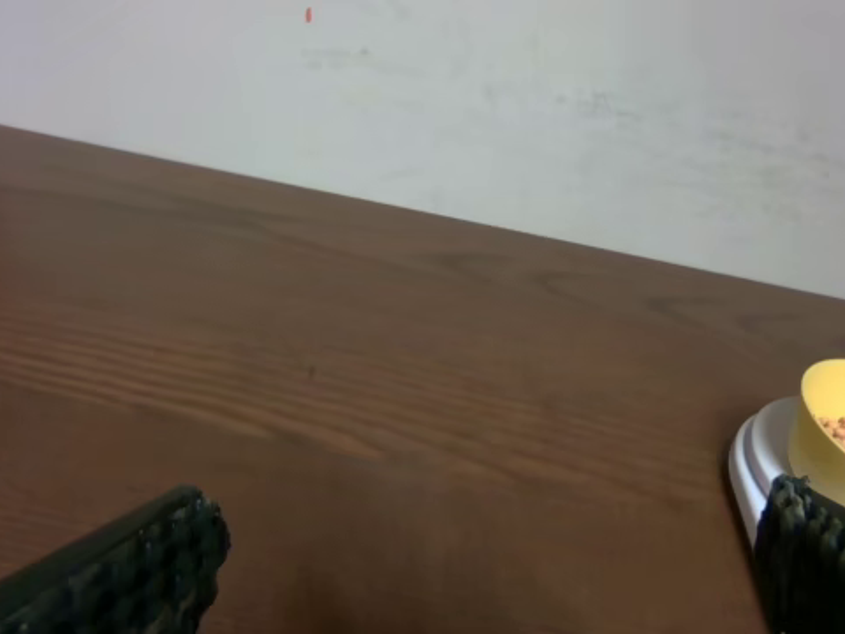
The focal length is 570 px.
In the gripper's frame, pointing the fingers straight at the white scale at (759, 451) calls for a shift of 151 mm to the right and 139 mm down.
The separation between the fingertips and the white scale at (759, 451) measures 279 mm.
